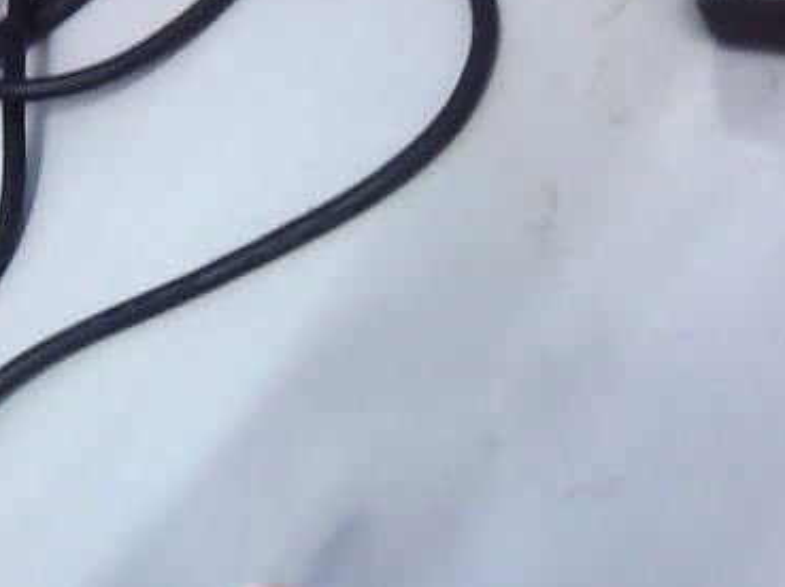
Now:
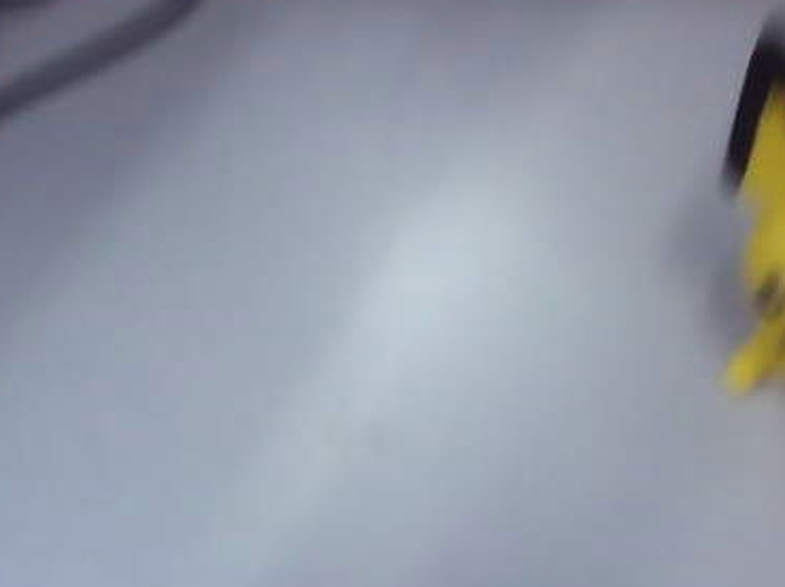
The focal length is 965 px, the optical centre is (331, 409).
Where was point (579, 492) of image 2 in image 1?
out of view
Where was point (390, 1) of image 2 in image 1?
out of view
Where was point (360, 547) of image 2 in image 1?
out of view
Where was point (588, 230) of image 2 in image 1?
out of view
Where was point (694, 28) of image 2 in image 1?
out of view
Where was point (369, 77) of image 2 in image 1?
out of view
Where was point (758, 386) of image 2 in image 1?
out of view
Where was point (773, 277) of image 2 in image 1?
out of view
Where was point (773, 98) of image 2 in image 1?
out of view
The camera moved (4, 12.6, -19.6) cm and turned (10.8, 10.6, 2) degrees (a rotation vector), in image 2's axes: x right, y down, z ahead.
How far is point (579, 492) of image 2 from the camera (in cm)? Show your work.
Match in image 1: out of view, so can't triangulate
Depth ≈ 21.5 cm
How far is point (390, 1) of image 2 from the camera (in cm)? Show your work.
Match in image 1: out of view, so can't triangulate
Depth ≈ 31.6 cm
